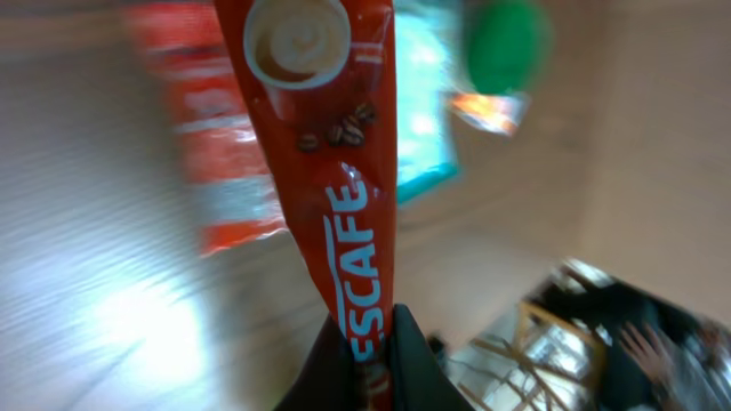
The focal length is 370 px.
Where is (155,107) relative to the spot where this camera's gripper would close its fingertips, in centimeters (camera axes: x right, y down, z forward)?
(-12.2, -9.2, 12.3)

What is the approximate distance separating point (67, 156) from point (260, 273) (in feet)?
0.48

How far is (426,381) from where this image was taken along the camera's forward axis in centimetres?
6.1

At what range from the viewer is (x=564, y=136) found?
0.50 m

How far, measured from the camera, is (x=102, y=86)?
201mm

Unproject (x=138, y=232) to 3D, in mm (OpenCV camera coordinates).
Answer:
(-142, 18, 234)

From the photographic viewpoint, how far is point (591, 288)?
1478 mm

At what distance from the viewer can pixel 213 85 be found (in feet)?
0.73

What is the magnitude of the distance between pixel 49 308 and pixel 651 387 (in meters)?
1.67

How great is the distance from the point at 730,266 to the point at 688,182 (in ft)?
0.42

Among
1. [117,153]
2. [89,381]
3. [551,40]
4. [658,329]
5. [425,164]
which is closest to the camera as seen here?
[117,153]

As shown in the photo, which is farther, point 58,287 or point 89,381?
point 89,381

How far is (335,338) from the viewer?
77 millimetres

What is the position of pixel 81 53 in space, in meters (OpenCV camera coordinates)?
(-0.146, -0.079, 0.191)

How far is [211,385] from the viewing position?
300mm

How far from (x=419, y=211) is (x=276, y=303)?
16.5cm

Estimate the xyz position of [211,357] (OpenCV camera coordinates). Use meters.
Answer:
(-0.119, 0.123, 0.293)

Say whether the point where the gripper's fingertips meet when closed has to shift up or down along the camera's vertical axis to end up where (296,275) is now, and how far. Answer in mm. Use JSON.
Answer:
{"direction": "down", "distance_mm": 26}

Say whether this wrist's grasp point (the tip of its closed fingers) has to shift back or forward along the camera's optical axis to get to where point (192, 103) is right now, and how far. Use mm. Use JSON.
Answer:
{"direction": "forward", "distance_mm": 131}

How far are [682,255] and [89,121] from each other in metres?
0.71

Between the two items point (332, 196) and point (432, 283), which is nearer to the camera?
point (332, 196)

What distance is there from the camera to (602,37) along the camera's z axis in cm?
47.7

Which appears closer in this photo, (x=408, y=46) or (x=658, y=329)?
(x=408, y=46)

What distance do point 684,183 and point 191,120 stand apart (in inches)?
23.72

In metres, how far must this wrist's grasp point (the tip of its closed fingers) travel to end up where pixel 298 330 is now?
0.26

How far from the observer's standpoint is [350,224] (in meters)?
0.07

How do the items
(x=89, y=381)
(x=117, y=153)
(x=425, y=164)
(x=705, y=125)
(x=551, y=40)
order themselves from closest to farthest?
(x=117, y=153) < (x=89, y=381) < (x=425, y=164) < (x=551, y=40) < (x=705, y=125)
